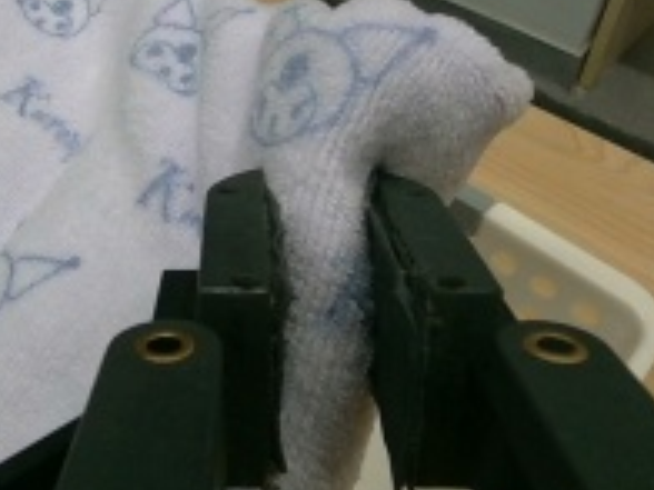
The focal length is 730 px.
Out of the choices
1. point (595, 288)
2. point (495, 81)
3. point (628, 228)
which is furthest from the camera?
point (628, 228)

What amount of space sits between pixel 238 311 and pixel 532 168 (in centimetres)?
34.3

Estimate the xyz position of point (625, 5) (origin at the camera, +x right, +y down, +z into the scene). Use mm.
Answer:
(530, -431, 1321)

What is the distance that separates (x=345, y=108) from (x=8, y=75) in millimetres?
96

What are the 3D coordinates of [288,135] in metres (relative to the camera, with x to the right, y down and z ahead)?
(-0.005, -0.015, 0.096)

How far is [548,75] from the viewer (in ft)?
4.779

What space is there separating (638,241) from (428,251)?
31.5 cm

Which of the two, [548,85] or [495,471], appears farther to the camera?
[548,85]

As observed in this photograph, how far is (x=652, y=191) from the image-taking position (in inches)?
15.41

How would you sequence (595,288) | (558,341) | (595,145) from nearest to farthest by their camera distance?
(558,341)
(595,288)
(595,145)

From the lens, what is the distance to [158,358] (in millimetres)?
68

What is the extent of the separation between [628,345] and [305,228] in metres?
0.169

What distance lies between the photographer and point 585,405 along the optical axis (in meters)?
0.065

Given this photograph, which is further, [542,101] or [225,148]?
[542,101]

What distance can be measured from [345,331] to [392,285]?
10mm

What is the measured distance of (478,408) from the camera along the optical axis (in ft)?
0.260

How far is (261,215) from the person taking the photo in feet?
0.297

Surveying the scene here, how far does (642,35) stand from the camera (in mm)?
1572

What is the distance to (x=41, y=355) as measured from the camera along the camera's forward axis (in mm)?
107

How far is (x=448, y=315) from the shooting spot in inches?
2.99

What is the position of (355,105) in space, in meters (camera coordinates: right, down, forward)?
(0.003, -0.018, 0.094)

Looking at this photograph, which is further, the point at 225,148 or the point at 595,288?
the point at 595,288
